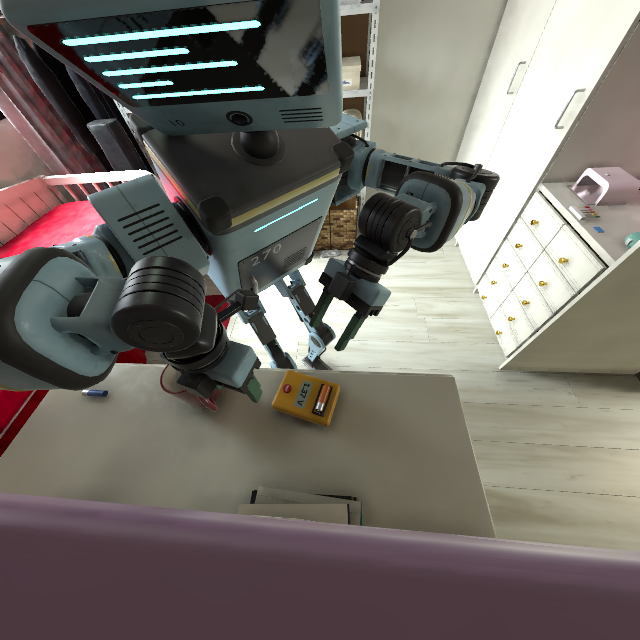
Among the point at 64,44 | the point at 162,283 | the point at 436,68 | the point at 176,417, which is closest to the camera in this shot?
the point at 162,283

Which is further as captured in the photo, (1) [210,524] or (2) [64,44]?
(2) [64,44]

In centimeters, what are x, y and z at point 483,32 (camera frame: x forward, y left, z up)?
(157.1, -101.9, 179.2)

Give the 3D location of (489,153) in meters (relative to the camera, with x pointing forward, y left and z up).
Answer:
(1.621, -1.090, 1.071)

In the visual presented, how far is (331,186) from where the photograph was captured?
574 millimetres

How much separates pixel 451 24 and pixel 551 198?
135.3 cm

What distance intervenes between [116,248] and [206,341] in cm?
30.1

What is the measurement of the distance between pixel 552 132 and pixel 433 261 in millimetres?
1012

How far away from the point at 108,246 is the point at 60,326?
0.909ft

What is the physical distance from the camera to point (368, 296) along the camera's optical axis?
38.3 centimetres

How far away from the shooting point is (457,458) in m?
0.438

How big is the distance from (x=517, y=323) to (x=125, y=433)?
1678 mm

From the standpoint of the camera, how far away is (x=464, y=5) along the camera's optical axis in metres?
1.494

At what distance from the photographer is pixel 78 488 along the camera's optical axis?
0.451 metres

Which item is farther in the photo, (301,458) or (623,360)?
(623,360)

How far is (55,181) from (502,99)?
3.031 meters

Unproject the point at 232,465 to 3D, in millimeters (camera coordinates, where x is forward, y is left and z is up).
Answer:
(456, 158, -263)

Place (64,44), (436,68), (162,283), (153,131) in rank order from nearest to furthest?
(162,283), (64,44), (153,131), (436,68)

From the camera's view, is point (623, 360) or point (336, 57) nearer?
point (336, 57)

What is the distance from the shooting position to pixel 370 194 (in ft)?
7.953

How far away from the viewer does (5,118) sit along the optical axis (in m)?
1.698

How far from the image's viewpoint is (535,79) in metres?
1.233

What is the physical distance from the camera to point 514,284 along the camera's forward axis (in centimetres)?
136.9
